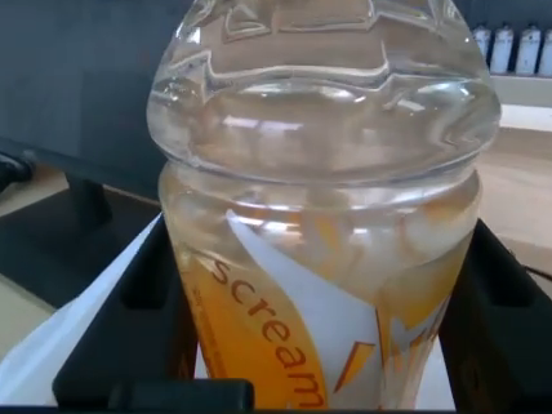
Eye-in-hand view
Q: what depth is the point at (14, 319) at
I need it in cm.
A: 37.2 cm
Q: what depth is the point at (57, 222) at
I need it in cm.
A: 49.7 cm
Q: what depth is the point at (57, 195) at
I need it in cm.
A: 56.1 cm
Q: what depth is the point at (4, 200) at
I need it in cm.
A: 58.5 cm
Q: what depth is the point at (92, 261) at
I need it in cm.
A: 42.6 cm
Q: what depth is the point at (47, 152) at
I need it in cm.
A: 37.6 cm
